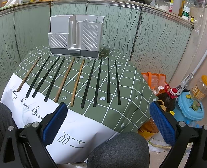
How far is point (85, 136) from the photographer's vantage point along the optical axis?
20.5 cm

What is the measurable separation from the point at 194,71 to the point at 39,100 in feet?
2.868

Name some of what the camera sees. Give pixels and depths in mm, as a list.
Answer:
- white holder (76, 36): 369 mm
- green checked cloth (125, 85): 328 mm

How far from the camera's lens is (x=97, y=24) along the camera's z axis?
331 millimetres

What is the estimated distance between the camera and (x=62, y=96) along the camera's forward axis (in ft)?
0.882

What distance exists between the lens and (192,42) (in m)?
0.486

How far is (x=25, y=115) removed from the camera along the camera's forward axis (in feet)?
0.651

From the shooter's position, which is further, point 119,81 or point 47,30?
point 47,30

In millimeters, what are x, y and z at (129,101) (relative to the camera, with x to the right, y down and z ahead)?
(75, 52, 285)

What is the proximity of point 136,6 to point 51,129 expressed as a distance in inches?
32.20

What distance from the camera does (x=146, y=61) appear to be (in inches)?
31.05

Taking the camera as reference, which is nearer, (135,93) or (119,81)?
(135,93)

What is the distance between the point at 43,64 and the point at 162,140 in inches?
34.51

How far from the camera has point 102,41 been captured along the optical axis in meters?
0.822

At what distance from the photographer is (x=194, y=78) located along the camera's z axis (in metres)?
0.535

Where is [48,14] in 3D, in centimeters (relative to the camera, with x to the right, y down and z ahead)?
(-59.5, -71.4, 76.5)

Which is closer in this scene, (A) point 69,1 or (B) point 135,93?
(B) point 135,93

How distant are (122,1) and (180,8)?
19.71 inches
